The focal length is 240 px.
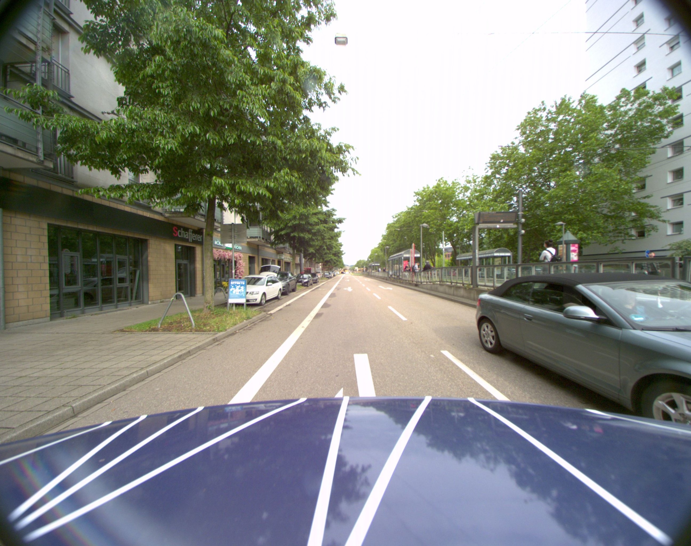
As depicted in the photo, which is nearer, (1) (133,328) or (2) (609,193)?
(1) (133,328)

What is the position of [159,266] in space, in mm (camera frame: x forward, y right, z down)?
(11599, -8936, -450)

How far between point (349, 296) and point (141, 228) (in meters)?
11.1

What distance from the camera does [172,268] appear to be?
40.7ft

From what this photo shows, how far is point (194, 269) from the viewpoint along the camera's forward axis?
14.3m

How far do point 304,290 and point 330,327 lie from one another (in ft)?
49.2

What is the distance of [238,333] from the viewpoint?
6.95 meters

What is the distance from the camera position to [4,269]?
6.35 meters

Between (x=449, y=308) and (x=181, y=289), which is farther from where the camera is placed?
(x=181, y=289)

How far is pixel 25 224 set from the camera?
678 cm

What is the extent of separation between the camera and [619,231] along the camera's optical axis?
26932 mm

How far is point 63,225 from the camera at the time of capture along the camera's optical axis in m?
7.68

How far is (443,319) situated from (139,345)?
8.28 meters

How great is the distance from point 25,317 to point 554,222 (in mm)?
39873

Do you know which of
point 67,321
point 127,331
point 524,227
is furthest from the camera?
point 524,227

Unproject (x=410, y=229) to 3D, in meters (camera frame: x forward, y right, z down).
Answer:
(56.44, 14.75, -10.78)

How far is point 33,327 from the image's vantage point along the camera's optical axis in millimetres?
6932

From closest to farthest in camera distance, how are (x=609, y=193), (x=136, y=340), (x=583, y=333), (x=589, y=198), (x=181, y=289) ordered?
(x=583, y=333)
(x=136, y=340)
(x=181, y=289)
(x=589, y=198)
(x=609, y=193)

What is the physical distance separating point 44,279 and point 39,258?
61cm

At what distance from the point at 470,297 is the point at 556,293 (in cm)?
785

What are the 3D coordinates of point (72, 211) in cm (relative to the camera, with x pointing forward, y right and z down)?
(781, -881, -207)

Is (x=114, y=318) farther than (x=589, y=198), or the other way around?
(x=589, y=198)

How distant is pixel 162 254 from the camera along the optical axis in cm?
1175
